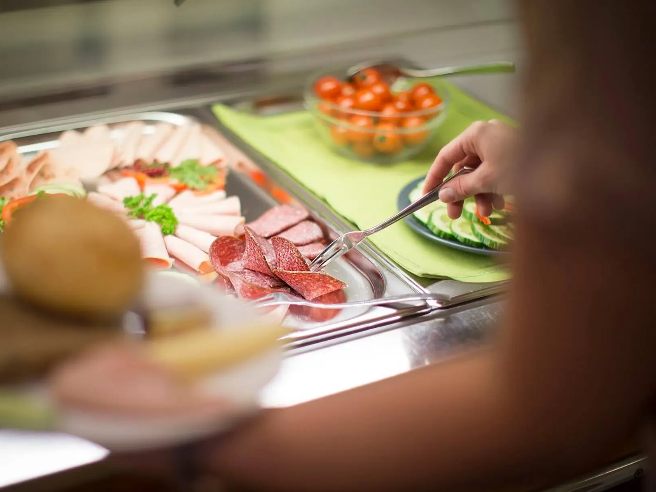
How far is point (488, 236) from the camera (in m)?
1.20
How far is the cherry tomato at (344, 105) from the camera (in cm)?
156.2
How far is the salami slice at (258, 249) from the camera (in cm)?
115.9
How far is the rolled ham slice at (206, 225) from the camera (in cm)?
132.4
